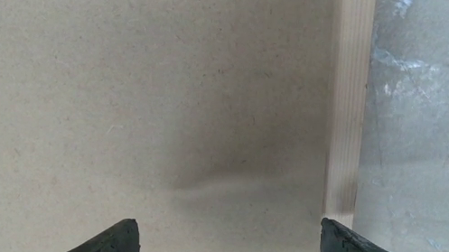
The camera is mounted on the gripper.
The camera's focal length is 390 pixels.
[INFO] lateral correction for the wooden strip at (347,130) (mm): right 46
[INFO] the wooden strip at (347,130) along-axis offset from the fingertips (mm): 31
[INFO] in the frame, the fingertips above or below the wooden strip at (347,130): below
